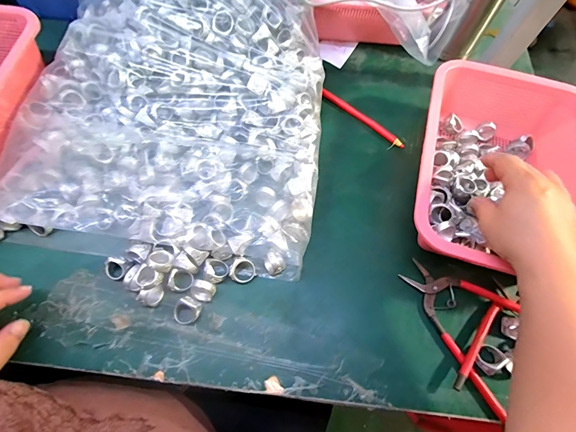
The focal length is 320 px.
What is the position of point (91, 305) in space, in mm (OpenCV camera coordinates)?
(-205, 94, 333)

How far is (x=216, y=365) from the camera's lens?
1.040 ft

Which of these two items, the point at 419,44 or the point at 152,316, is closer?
the point at 152,316

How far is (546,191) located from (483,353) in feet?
0.570

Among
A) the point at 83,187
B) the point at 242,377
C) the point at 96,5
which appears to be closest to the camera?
the point at 242,377

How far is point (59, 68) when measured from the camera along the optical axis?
418mm

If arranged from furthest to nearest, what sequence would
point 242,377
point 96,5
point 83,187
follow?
point 96,5 → point 83,187 → point 242,377

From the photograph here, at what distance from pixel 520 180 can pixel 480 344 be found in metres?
0.166

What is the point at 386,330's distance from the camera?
33.3cm

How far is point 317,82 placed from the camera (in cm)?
42.1

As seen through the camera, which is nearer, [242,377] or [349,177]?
[242,377]

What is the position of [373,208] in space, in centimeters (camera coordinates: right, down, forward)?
(10.7, -1.0, 39.9)

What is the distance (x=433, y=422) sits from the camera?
837mm

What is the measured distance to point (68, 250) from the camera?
1.185 ft

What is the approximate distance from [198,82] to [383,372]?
0.393 metres

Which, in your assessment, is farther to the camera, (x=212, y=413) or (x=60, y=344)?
(x=212, y=413)

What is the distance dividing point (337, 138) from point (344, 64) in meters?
0.151

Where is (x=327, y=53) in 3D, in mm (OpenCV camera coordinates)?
(62, -255, 502)

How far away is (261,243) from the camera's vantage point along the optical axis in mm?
354

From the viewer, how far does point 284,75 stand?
40.8 centimetres

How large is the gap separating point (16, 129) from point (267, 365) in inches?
15.42

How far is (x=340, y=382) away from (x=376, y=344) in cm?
5.2

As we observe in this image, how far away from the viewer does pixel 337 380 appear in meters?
0.313
